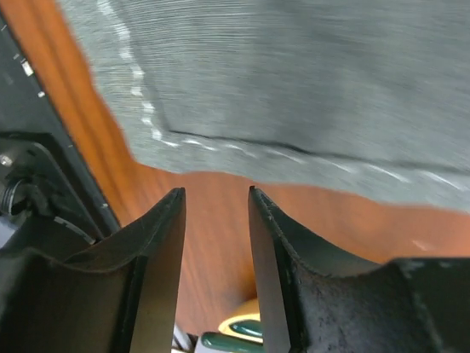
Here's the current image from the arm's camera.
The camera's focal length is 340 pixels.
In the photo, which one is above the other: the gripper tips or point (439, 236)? the gripper tips
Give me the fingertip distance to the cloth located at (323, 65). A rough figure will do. 3in
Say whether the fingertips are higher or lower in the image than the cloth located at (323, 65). lower
